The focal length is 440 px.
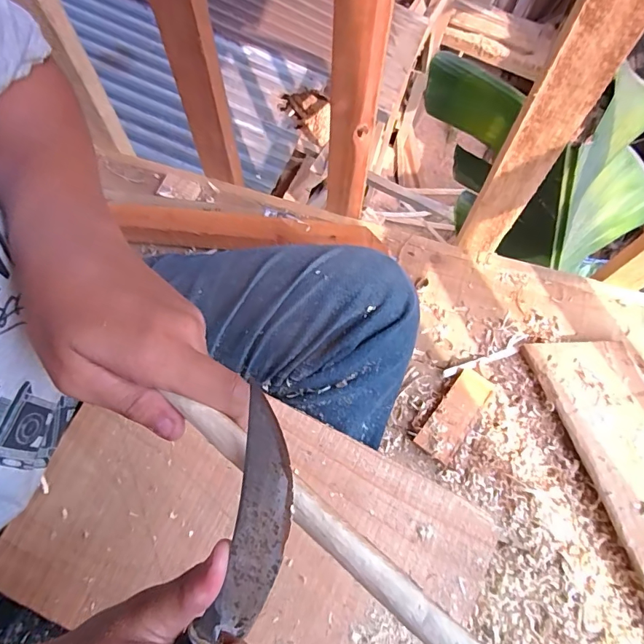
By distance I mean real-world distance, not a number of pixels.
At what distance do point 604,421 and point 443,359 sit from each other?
0.196 metres

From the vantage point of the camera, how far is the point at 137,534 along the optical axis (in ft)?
1.033

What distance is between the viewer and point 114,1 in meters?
1.985

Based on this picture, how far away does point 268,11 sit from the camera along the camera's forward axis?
2201mm

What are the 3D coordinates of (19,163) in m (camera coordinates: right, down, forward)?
(-0.166, -0.087, 0.240)

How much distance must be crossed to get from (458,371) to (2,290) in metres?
0.485

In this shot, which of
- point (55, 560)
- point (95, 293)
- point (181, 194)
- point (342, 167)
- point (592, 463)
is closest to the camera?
point (95, 293)

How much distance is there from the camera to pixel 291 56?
2.036 m

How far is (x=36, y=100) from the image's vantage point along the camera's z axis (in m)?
0.281

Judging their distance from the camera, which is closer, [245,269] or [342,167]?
[245,269]

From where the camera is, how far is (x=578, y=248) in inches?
43.03

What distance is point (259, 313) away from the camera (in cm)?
35.9

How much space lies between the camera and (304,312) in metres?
0.350

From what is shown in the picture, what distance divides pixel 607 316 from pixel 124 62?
2.061 m

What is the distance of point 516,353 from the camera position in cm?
57.6

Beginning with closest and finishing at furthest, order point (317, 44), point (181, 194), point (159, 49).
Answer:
point (181, 194), point (159, 49), point (317, 44)

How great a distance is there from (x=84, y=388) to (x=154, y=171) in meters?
0.600

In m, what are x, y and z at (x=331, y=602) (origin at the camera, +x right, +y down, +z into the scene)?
(0.007, 0.201, 0.314)

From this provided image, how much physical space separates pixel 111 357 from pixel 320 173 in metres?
1.829

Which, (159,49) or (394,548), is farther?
(159,49)

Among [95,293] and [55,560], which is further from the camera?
[55,560]

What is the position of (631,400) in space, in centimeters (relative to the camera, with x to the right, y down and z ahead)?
(37.5, 9.5, 52.8)

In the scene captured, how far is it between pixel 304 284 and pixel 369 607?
24.6cm
